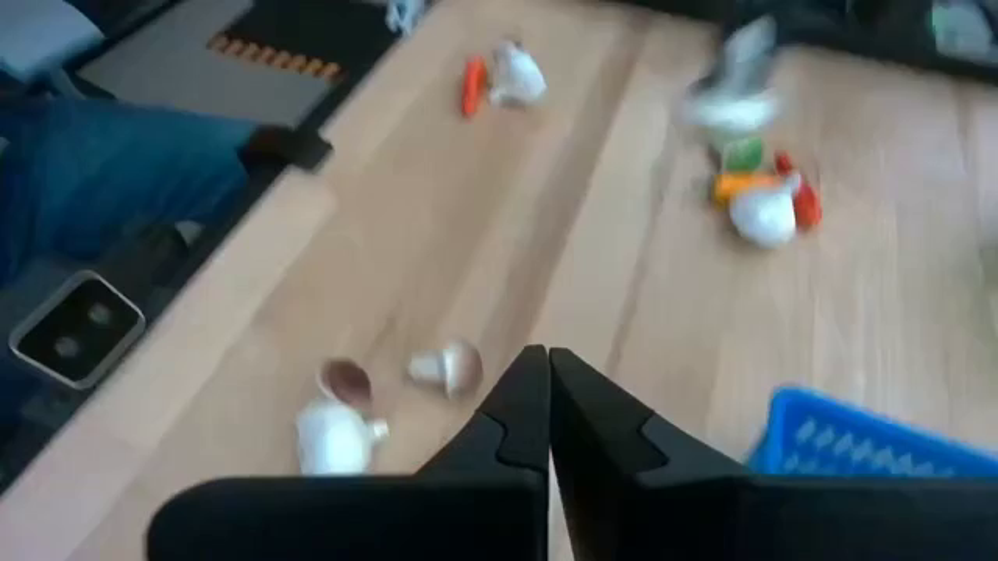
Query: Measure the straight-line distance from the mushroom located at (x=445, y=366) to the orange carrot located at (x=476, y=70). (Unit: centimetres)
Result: approximately 23 centimetres
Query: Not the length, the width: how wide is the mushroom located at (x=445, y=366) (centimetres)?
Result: approximately 2 centimetres
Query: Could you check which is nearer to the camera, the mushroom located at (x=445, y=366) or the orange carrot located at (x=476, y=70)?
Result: the mushroom
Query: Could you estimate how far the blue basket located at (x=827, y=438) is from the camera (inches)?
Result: approximately 8 inches
